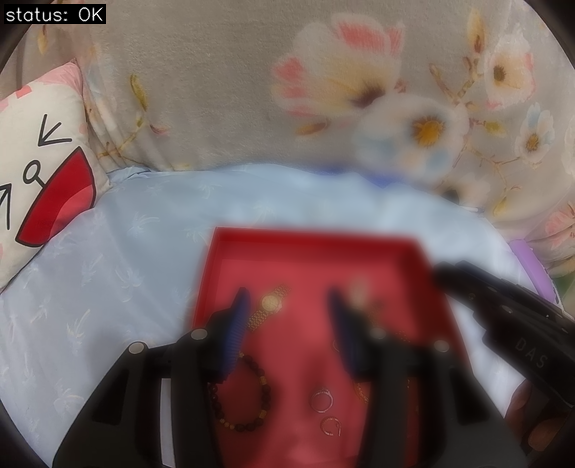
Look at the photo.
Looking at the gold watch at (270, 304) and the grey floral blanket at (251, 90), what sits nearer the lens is the gold watch.
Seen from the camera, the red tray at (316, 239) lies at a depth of 9.3 inches.
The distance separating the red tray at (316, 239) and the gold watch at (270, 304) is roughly 3.3 inches.
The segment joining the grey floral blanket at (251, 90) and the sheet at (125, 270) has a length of 11.3 inches.
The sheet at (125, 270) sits 8.0 inches from the camera.
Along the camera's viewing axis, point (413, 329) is 8.1 inches out.
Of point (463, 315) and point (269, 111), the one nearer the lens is point (463, 315).
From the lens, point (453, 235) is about 11.9 inches away.
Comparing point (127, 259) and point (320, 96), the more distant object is point (320, 96).
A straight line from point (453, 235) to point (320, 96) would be 12.3 inches long.
